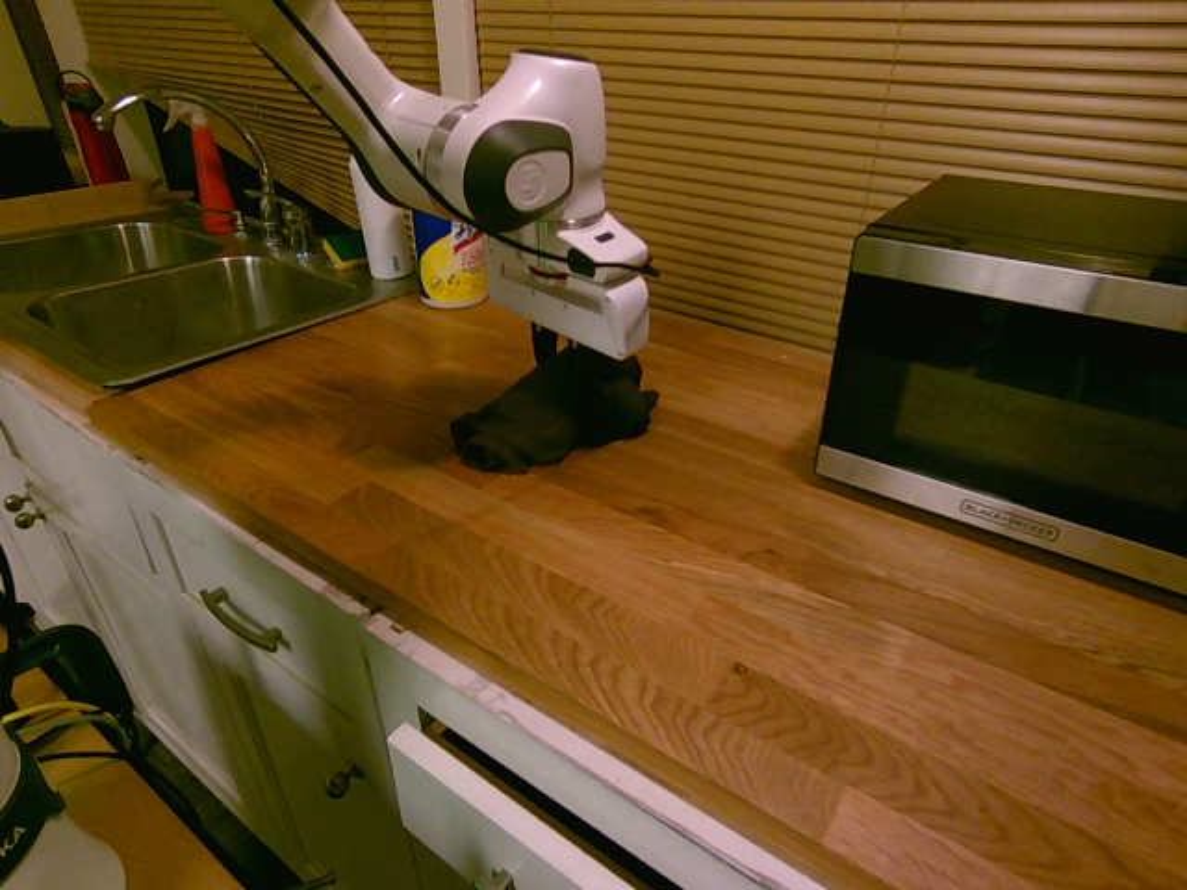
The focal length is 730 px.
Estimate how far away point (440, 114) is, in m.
0.565
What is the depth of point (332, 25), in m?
0.521
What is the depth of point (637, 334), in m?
0.673
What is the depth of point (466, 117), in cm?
54.8
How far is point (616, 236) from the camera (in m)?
0.661
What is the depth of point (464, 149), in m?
0.539
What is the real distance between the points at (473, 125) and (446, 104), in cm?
5.2
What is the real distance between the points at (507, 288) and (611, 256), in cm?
15.9
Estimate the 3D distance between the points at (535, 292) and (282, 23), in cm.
33.7
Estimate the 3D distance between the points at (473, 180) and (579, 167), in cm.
11.4
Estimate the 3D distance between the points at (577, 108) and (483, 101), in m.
0.079
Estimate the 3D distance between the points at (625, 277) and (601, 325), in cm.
5.0
